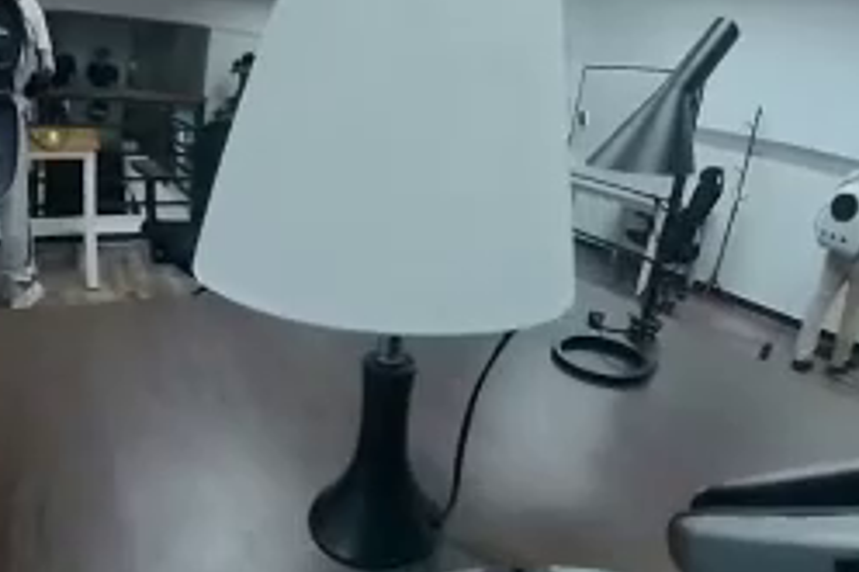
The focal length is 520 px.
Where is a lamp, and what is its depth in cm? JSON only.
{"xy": [403, 130], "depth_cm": 21.7}
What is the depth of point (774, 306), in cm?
382.7
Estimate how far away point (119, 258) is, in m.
2.590
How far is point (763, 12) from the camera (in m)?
3.506
